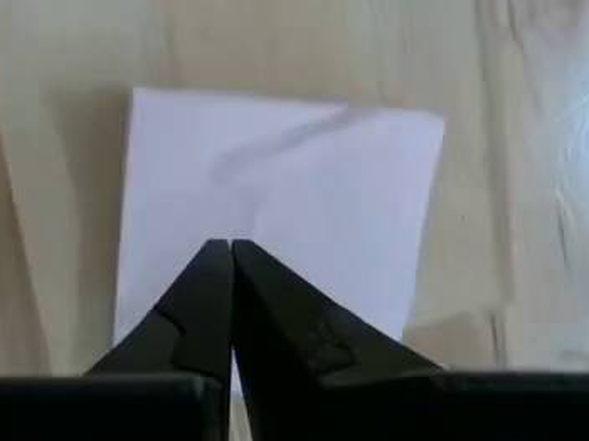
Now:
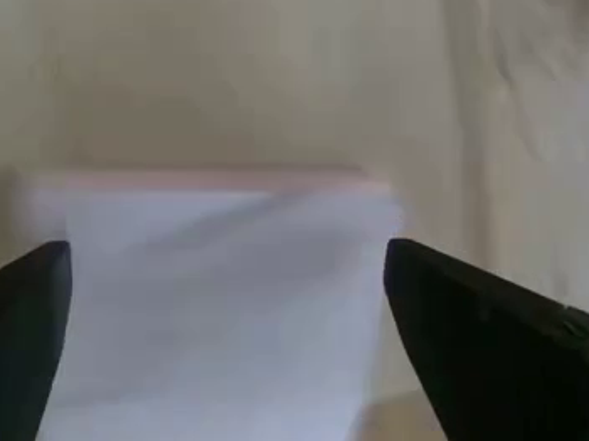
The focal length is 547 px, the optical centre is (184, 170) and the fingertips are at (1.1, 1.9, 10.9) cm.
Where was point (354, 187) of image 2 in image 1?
[401, 118]
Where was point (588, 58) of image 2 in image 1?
[575, 26]
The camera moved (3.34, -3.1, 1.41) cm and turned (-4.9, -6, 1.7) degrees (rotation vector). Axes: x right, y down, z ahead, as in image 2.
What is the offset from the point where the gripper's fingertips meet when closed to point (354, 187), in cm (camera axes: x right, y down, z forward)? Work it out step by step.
Same point in image 1: (401, 118)
Lens distortion: small
Corrected for the turn = (401, 118) rotated by (4.9, 6, -1.7) degrees = (471, 59)
Parallax in y = 59 − 187 = -128 px
Pixels from centre = 59 − 170 = -111 px
Depth = (focal length × move down − pixels from centre × move ahead) ÷ parallax = (547 × (-3.1) − (-111) × 1.41) ÷ (-128) = (-1695.7 − (-156.51)) ÷ (-128) = -1539.19 ÷ (-128) = 12.0 cm
Right of the camera = (x − centre x) × depth ÷ focal length = (354 − 184) × 12.0 ÷ 547 = 3.7 cm
Down from the camera = (y − centre y) × depth ÷ focal length = (187 − 170) × 12.0 ÷ 547 = 0.4 cm
From the fingertips = (right, down, depth) − fingertips = (3.7, 0.4, 12.0) − (1.1, 1.9, 10.9) = (2.6, -1.5, 1.1) cm
Would closing now pinch that exact spot? no
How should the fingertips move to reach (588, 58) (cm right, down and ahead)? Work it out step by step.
Same point in image 1: (575, 26)
Lens distortion: small
Corrected for the turn = (575, 26) rotated by (4.9, 6, -1.7) degrees = (677, -55)
Parallax in y = -55 − 58 = -113 px
Pixels from centre = -55 − 170 = -225 px
Depth = (focal length × move down − pixels from centre × move ahead) ÷ parallax = (547 × (-3.1) − (-225) × 1.41) ÷ (-113) = (-1695.7 − (-317.25)) ÷ (-113) = -1378.45 ÷ (-113) = 12.2 cm
Right of the camera = (x − centre x) × depth ÷ focal length = (588 − 184) × 12.2 ÷ 547 = 9.0 cm
Down from the camera = (y − centre y) × depth ÷ focal length = (58 − 170) × 12.2 ÷ 547 = -2.5 cm
From the fingertips = (right, down, depth) − fingertips = (9.0, -2.5, 12.2) − (1.1, 1.9, 10.9) = (7.9, -4.4, 1.3) cm
Would closing now pinch that exact spot? no
